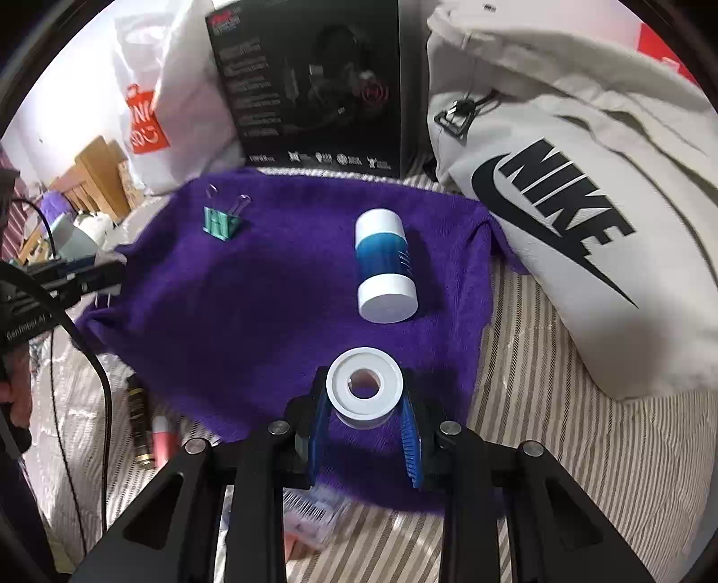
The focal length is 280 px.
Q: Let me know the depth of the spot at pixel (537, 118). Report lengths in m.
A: 0.127 m
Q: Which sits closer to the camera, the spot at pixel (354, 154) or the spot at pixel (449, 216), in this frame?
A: The spot at pixel (449, 216)
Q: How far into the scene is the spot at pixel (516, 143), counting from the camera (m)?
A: 0.140 m
